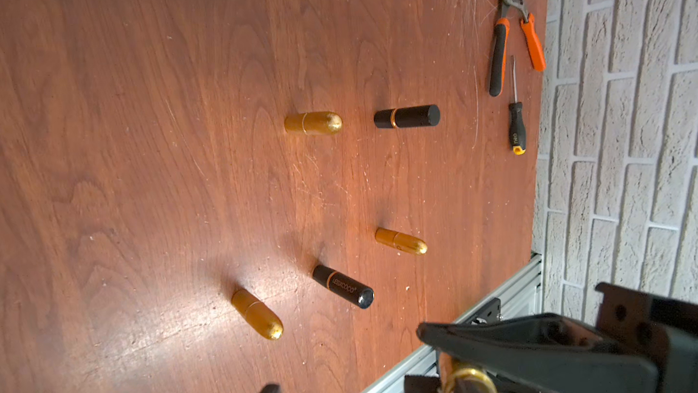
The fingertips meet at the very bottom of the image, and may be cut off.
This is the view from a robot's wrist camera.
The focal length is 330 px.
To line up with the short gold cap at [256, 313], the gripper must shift left.
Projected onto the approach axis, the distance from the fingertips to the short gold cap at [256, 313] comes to 5.6 inches.
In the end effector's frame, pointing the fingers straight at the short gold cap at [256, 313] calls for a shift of 3.7 inches to the left and 4.2 inches down.
